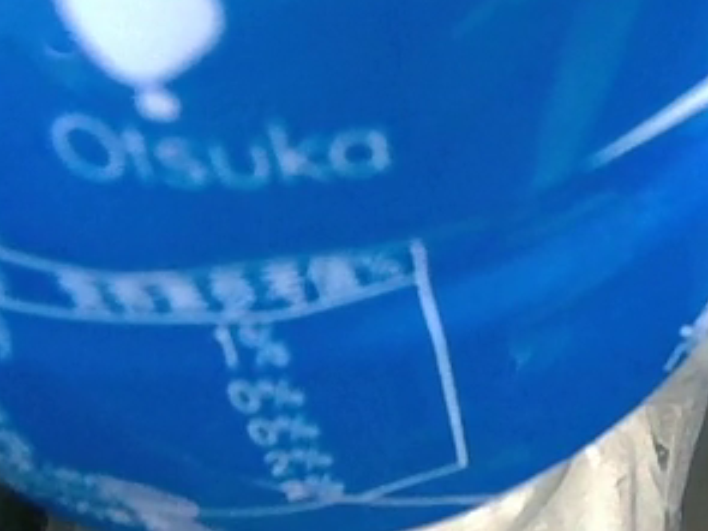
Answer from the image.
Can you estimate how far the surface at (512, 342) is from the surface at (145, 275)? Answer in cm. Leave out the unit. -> 2
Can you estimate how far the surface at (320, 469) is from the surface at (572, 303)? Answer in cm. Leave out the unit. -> 2
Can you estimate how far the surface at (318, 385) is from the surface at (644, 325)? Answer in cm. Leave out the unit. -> 2
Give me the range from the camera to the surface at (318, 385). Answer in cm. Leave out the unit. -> 6
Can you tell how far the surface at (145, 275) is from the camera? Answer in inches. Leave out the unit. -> 2
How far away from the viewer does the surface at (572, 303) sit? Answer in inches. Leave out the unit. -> 2
